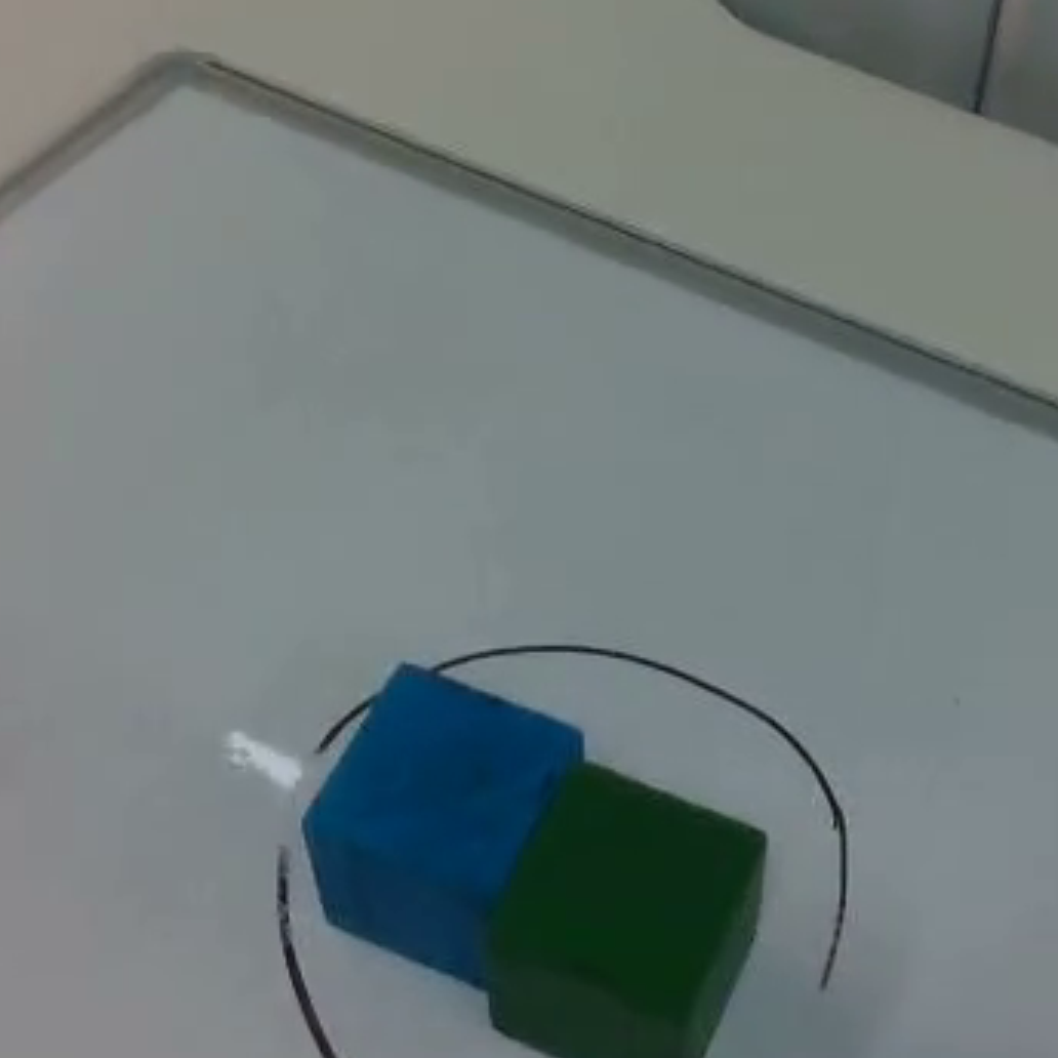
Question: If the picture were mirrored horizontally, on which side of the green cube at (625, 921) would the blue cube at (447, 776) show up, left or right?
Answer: right

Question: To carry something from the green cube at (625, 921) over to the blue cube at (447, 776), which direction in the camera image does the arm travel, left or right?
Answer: left

